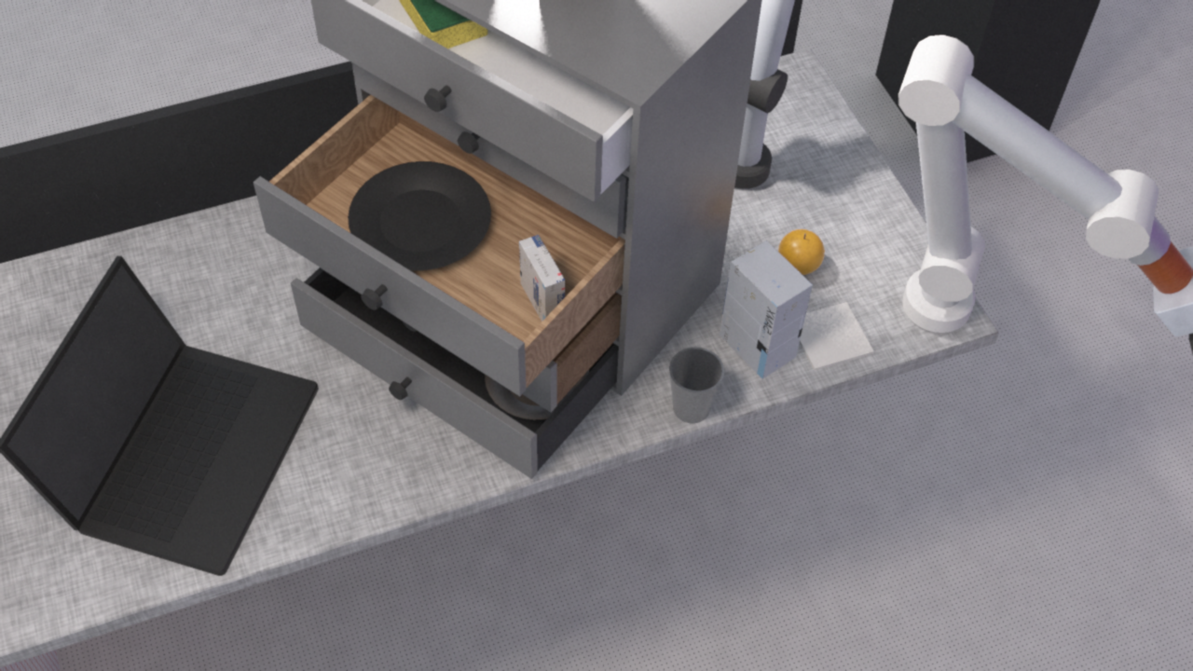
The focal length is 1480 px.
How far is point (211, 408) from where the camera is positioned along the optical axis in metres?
1.985

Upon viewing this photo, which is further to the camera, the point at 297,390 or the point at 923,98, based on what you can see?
the point at 297,390

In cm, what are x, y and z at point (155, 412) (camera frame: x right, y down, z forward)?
(-59.1, 10.3, 198.1)

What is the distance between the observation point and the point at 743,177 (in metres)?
2.223

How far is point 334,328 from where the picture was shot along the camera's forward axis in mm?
2003

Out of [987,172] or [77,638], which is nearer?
[77,638]

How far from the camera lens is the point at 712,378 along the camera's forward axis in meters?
1.984

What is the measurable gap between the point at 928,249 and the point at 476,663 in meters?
1.228

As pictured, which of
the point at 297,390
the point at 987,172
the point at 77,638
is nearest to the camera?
the point at 77,638

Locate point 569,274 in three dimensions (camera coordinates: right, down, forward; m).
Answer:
(-0.033, -0.076, 1.851)

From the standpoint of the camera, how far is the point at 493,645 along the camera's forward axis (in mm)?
2778

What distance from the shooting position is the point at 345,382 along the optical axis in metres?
2.029

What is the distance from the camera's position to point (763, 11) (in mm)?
2011

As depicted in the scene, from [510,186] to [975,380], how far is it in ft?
5.099

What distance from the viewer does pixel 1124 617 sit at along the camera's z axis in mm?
2840

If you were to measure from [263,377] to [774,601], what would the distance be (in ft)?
4.050

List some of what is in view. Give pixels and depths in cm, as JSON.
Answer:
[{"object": "cup", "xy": [694, 377], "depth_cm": 200.5}, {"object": "tile", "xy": [833, 336], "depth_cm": 208.5}]

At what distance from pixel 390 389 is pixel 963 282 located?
78.3 cm
